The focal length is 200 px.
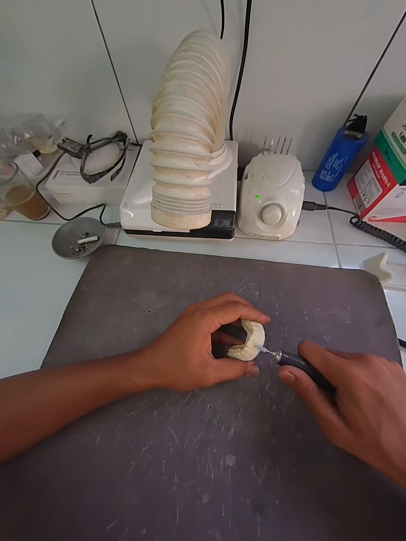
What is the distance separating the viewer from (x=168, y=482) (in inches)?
8.91

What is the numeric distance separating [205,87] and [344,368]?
0.280 meters

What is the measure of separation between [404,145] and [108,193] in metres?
0.495

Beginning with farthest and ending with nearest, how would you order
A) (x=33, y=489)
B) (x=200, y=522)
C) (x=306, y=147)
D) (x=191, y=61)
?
(x=306, y=147) → (x=33, y=489) → (x=200, y=522) → (x=191, y=61)

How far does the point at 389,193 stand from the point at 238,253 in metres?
0.254

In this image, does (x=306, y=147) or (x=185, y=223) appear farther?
(x=306, y=147)

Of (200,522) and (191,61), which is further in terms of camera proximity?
(200,522)

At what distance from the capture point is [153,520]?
0.697ft

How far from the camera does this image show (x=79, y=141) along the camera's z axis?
0.404 metres

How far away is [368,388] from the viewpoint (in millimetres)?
185

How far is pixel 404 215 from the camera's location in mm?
352

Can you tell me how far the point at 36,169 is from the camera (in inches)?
16.09

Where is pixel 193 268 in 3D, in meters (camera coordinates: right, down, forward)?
(-0.016, -0.004, 0.342)

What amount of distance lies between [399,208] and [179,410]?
1.547 ft

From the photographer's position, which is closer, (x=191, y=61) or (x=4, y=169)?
(x=191, y=61)

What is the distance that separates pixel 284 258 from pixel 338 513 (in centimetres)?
30.8

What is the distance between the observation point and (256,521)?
0.686ft

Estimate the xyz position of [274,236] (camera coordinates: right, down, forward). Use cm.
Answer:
(12.6, -6.0, 35.1)

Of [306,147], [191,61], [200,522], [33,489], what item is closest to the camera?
[191,61]

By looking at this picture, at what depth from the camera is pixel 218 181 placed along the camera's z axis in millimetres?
343

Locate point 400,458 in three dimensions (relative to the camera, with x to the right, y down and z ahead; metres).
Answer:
(0.166, 0.158, 0.167)

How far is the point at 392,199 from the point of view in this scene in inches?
12.80

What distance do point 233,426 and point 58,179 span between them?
52.0 cm
